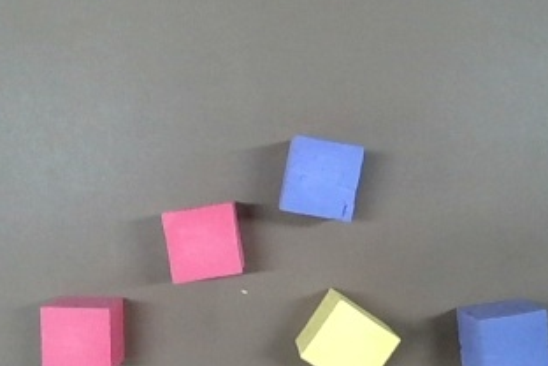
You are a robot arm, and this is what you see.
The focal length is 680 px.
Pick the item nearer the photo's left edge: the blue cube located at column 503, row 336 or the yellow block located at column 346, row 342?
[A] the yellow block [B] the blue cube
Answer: A
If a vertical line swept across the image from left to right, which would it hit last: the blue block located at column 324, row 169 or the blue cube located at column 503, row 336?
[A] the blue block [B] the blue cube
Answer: B
